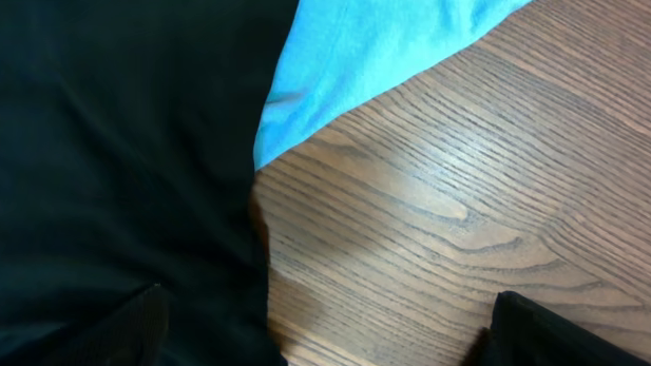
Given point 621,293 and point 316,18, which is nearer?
point 316,18

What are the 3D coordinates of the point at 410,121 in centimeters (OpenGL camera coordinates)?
(5.2, 3.7, -20.6)

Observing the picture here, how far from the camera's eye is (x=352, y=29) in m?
0.20

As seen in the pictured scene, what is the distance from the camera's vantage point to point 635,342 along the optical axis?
221 mm

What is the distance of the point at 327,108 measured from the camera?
0.667 ft

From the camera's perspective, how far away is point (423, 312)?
0.735 feet

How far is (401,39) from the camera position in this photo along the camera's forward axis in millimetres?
196

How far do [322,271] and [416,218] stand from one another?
2.72 inches

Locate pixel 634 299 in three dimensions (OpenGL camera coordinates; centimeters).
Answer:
(20.1, -7.5, -21.7)

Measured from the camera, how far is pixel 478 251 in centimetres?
21.6

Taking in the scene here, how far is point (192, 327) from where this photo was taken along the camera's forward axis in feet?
0.62

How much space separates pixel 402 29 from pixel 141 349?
0.19 meters

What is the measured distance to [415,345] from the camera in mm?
228

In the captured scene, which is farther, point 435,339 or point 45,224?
point 435,339

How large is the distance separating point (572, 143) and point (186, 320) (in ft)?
0.82

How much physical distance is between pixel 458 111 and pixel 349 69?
0.230ft

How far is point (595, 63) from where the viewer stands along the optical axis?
197mm

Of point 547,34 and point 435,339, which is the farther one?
point 435,339

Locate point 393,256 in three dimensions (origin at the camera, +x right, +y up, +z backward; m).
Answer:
(0.043, -0.047, -0.219)

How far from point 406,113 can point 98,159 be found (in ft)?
0.59

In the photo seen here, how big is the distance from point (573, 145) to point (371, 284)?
15.1 cm
